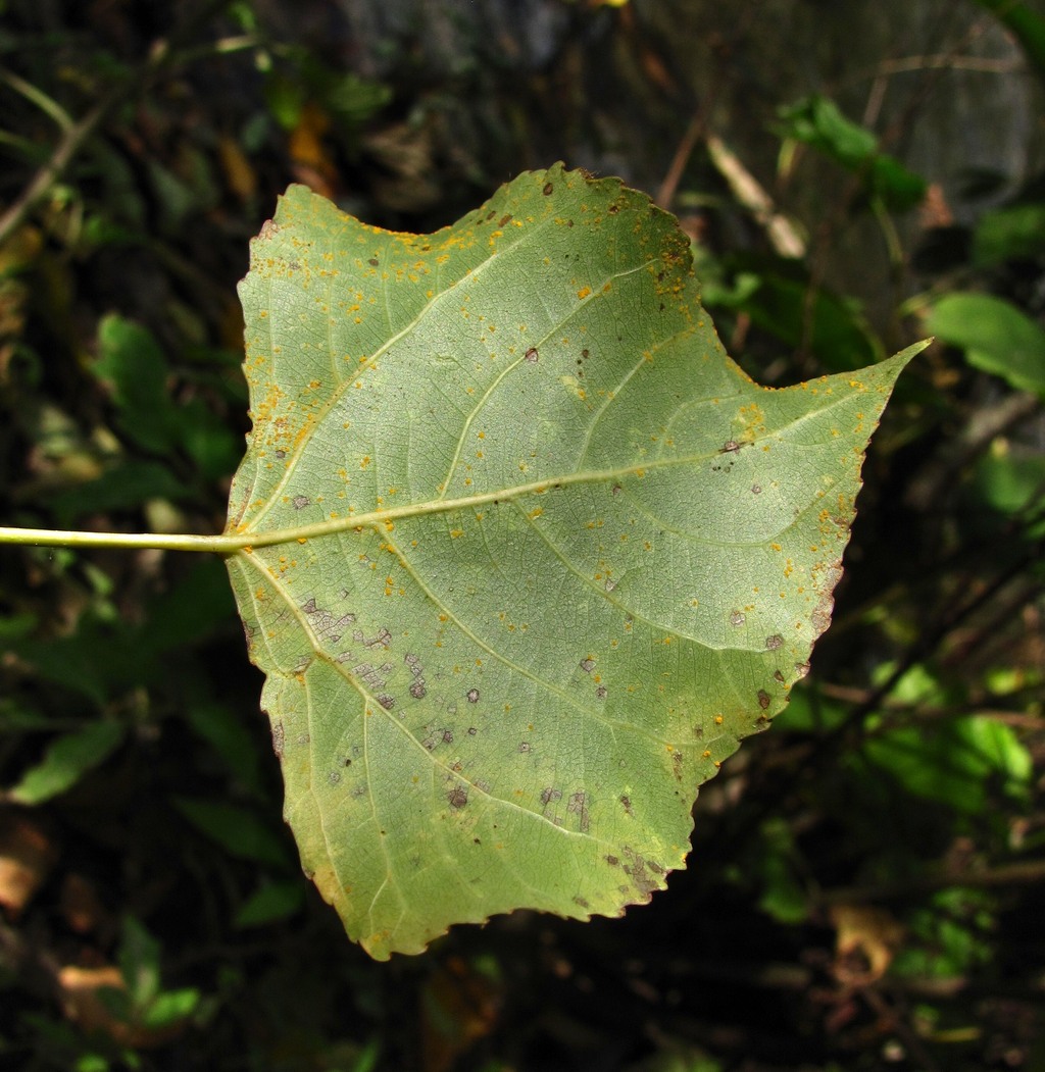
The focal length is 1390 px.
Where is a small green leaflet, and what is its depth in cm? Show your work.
Position in the image: (517, 551)
Edges: (501, 910), (539, 175)
Apparent size = √((539 - 501)² + (910 - 175)²) = 736 px
True size ≈ 8.5 cm
Depth = focal length × true size / apparent size = 1390 × 8.5 / 736 = 16.1 cm
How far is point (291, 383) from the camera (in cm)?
16.6
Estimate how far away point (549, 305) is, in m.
0.164
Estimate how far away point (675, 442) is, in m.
0.161
